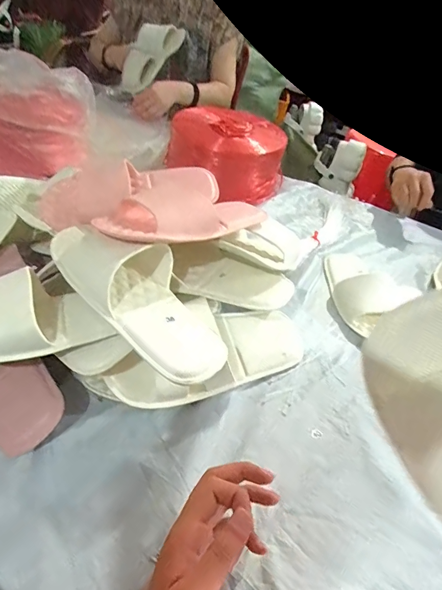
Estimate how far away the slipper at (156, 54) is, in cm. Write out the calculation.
Edges: (171, 25), (133, 95)
True size across the line of sight ≈ 24.3 cm
Apparent size = √((171 - 133)² + (95 - 25)²) = 80 px
Focal length ≈ 390 px
Distance = focal length · true size / apparent size = 390 · 24.3 / 80 = 118.5 cm
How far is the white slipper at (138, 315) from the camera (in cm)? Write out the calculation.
Edges: (73, 227), (218, 372)
True size across the line of sight ≈ 22.8 cm
Apparent size = √((218 - 73)² + (372 - 227)²) = 205 px
Distance = focal length · true size / apparent size = 390 · 22.8 / 205 = 43.4 cm
